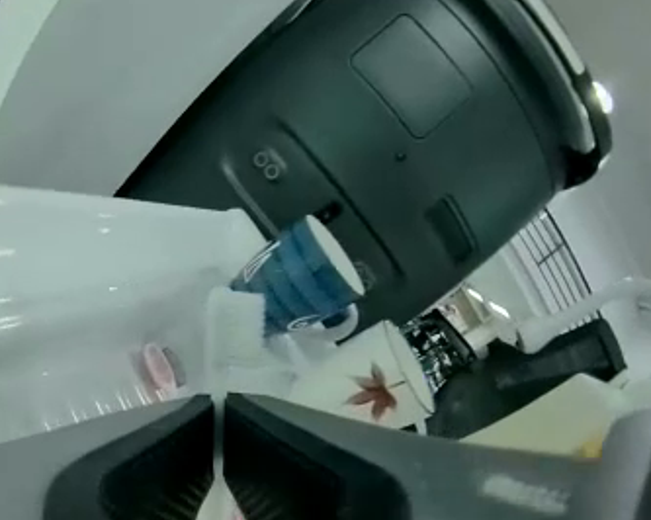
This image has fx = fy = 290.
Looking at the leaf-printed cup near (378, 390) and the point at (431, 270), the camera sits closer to the leaf-printed cup near (378, 390).
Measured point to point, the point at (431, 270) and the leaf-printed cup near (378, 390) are 34.5 centimetres apart.
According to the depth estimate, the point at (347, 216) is 46.0 centimetres from the camera.
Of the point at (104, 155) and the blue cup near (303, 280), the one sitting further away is the point at (104, 155).
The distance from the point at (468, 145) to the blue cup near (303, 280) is 37.7 centimetres.
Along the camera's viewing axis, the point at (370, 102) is 41.2 centimetres out.
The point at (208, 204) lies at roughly 43.5 centimetres from the camera.
